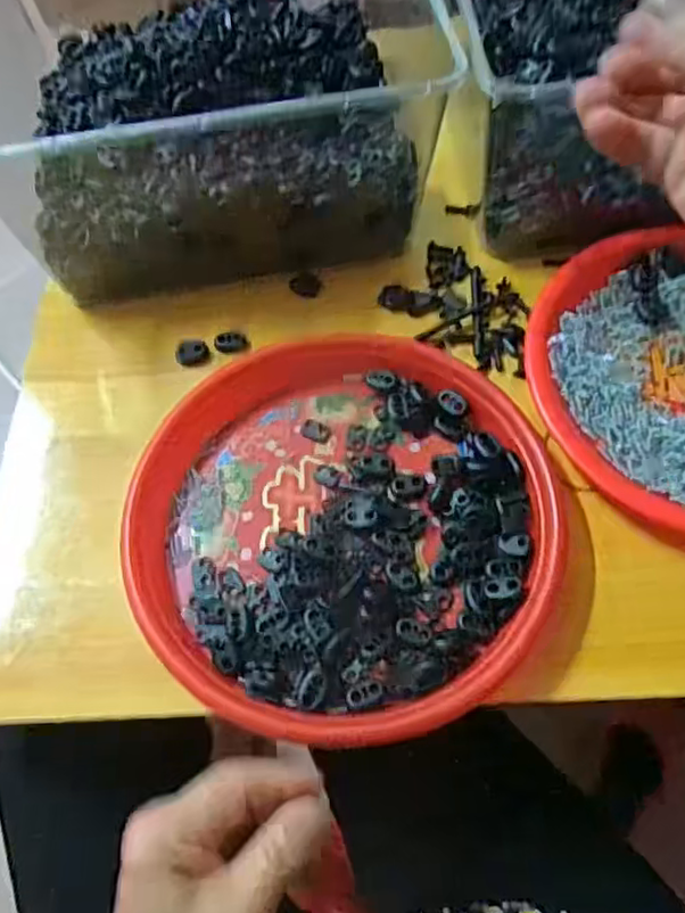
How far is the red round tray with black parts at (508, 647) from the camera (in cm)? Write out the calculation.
Endpoints: (121, 541), (568, 541)
True span: about 25.5 cm
Span in pixels = 568 - 121 = 447 px
Focal length: about 720 px
Distance from the camera = focal length * true span / span in pixels = 720 * 25.5 / 447 = 41.1 cm
